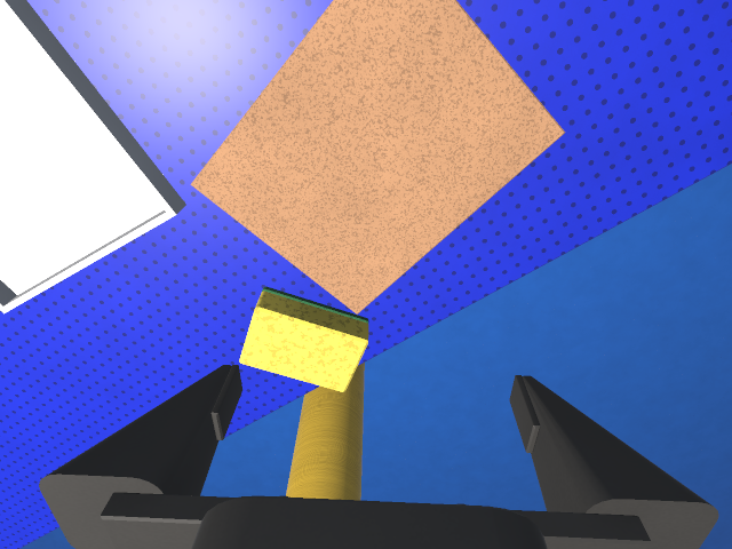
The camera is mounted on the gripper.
Estimate depth: the spot at pixel (641, 331).
1.24 metres.
What's the range from the camera to the sponge seen at (304, 340)?
0.35 metres.
Depth of the box seen at (376, 142) from the viewer?
0.27 metres.
From the camera's point of view, how much farther is the spot at pixel (57, 309) than the spot at pixel (23, 87)?
0.09 metres.
Estimate the depth separation of the spot at pixel (535, 324) relative to the spot at pixel (333, 214).
0.95 metres.
Checking: how far is the spot at pixel (483, 144) from my camera right now?
0.27 metres.
Please tell me the depth of the spot at pixel (459, 386) as seen from the camera.
1.35 metres.
